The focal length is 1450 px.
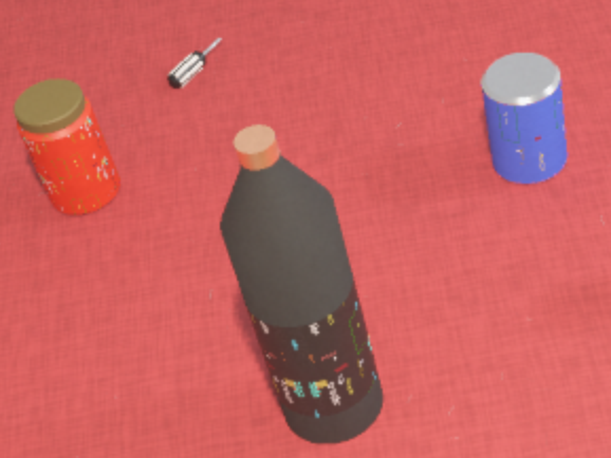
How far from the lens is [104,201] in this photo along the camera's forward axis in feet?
4.86

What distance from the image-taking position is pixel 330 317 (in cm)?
112.2

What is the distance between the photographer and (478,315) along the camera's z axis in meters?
1.29

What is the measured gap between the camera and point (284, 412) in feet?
4.04

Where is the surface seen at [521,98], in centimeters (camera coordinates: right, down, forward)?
(19.7, -12.0, 131.9)

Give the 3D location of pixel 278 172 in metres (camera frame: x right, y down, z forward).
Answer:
(-0.019, -0.041, 1.048)

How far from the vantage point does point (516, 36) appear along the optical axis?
155.5 cm

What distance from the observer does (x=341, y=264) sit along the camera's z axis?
1.11m

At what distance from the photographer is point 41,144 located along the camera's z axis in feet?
4.65

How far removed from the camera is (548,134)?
135.1 centimetres

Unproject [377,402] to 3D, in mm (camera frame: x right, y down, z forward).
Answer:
(61, 147, 1228)

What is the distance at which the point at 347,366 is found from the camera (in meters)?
1.17
